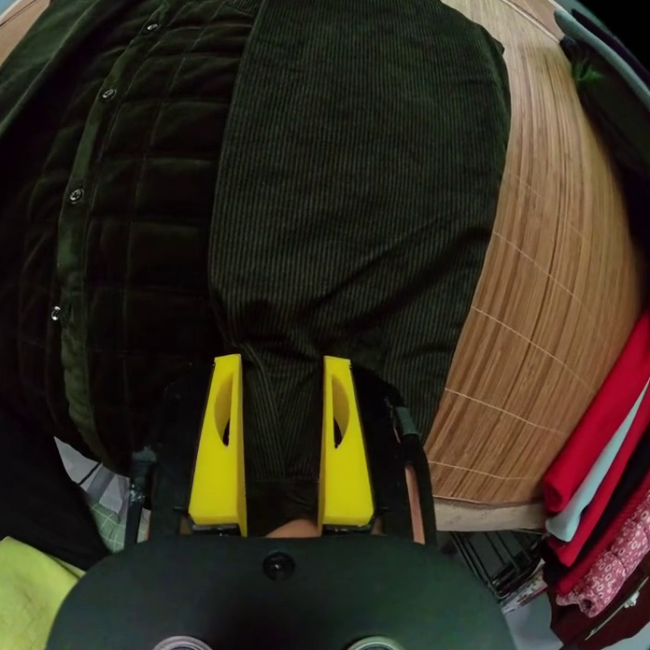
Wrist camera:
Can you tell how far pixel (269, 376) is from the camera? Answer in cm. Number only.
15.6
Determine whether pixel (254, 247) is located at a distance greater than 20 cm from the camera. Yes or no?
No
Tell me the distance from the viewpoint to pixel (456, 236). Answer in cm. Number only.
15.3
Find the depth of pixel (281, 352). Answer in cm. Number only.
15.6
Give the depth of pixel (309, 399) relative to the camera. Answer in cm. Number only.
16.1
